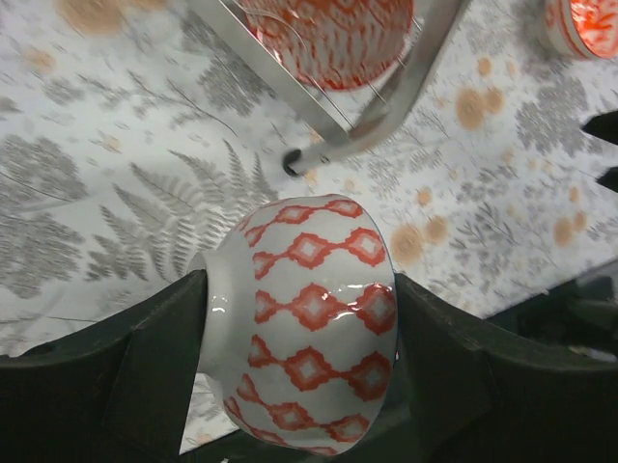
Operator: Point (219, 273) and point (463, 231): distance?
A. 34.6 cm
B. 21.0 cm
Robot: A
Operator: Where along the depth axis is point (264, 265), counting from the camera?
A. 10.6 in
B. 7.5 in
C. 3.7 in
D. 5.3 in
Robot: D
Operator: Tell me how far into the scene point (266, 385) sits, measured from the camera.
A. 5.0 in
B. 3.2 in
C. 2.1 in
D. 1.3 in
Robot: A
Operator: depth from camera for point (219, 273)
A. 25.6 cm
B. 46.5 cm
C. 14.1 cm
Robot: C
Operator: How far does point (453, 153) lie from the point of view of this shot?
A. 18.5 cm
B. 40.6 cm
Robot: B
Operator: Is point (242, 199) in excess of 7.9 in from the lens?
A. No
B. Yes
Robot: B
